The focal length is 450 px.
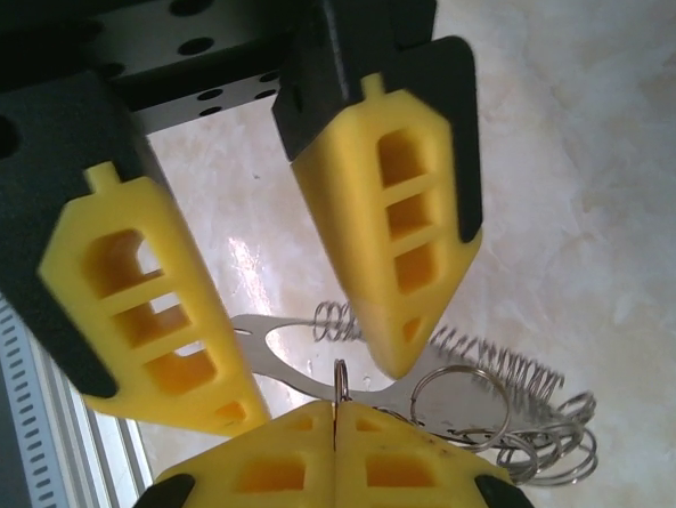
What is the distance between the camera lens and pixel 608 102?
285mm

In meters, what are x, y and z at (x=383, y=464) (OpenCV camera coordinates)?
(0.007, 0.033, 0.071)

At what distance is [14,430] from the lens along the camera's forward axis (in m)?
0.403

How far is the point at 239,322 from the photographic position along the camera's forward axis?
346mm

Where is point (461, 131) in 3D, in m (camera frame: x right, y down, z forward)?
(0.023, -0.023, 0.085)

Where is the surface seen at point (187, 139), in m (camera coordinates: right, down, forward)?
(-0.128, -0.097, 0.380)

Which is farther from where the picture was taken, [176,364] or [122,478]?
[122,478]

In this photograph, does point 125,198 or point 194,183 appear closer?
point 125,198

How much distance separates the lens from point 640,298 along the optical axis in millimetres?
269

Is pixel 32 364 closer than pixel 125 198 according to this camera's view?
No

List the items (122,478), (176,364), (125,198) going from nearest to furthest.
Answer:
(125,198) < (176,364) < (122,478)

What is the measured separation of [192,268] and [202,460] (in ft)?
0.098

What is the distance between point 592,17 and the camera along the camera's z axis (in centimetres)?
29.4

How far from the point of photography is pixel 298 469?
70 millimetres

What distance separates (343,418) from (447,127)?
0.056 m

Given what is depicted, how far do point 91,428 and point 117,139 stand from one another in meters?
0.398

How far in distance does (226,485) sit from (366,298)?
4.9cm

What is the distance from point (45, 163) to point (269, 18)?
0.044m

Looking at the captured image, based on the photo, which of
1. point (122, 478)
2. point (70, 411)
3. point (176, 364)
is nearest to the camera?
point (176, 364)

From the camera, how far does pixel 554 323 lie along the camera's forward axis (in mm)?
281

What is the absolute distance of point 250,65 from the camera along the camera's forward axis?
0.342ft

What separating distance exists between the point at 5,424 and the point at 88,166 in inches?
18.50

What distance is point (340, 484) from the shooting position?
0.200ft
